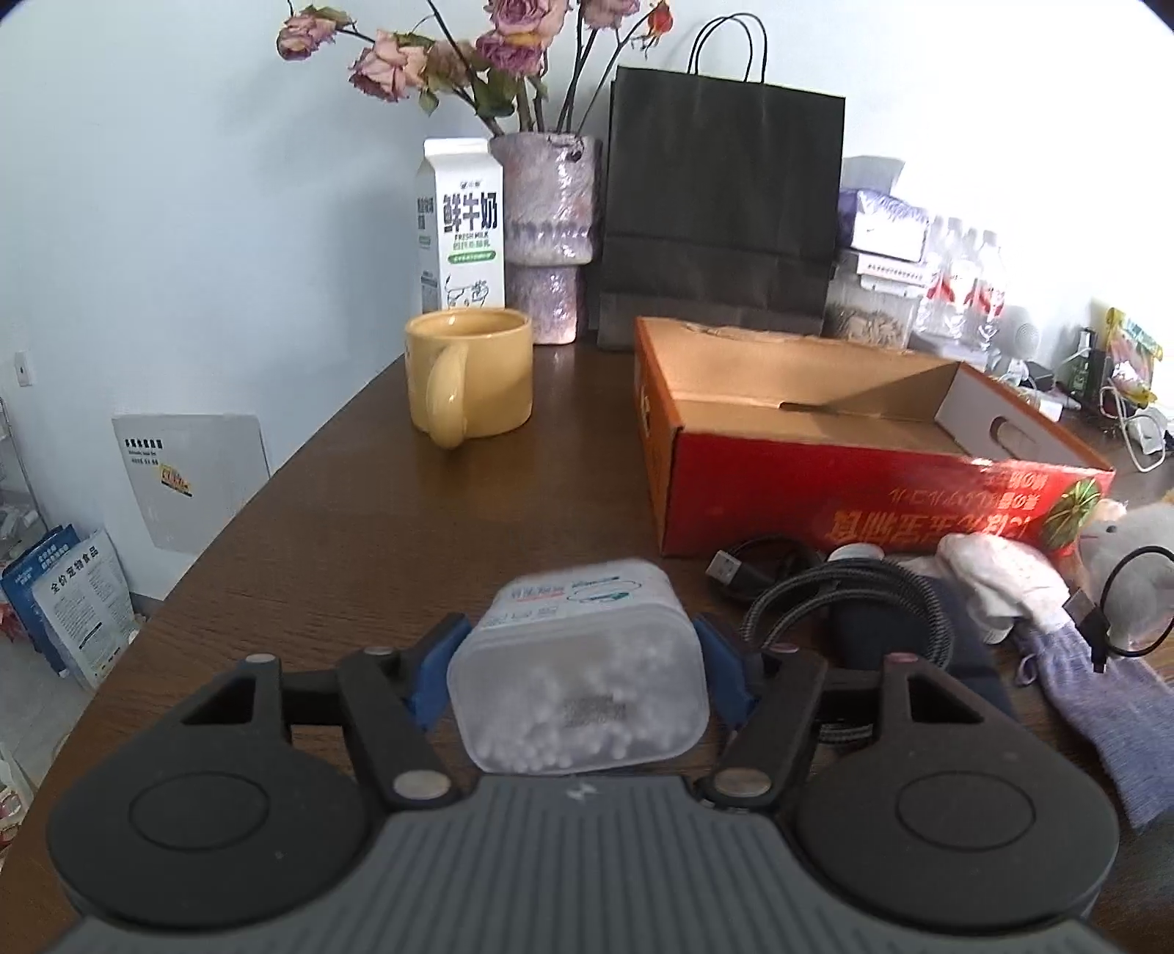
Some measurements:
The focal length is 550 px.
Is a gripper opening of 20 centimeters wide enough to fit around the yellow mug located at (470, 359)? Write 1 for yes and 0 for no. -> 1
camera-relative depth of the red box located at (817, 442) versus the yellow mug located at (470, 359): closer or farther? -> closer
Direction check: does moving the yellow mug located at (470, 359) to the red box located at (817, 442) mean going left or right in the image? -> right
